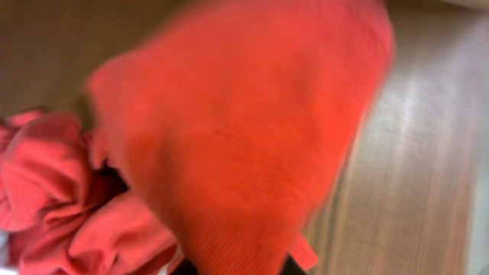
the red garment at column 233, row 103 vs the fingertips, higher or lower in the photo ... Higher
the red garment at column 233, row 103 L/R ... Left
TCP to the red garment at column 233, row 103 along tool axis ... 0.19 metres
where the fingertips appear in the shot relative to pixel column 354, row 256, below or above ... Above
